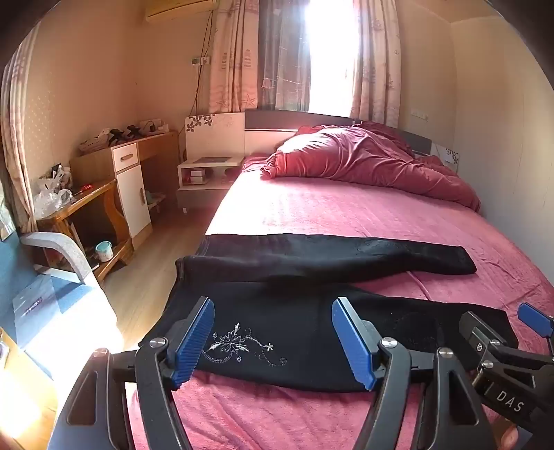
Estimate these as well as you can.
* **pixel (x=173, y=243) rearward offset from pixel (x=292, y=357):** 1.117 metres
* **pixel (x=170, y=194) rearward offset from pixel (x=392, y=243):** 1.452 metres
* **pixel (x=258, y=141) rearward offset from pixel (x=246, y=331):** 1.379 metres
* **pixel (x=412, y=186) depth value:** 1.065 metres
